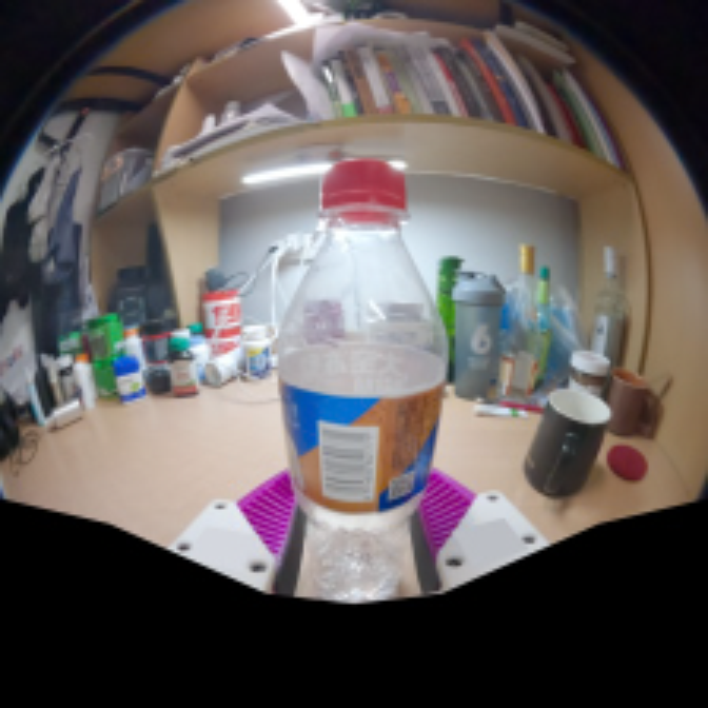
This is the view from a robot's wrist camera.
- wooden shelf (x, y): [412, 134]
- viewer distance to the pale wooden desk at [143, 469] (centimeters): 24.2
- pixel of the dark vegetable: No dark vegetable visible.
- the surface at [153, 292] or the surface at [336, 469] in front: surface at [336, 469]
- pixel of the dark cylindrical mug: [570, 440]
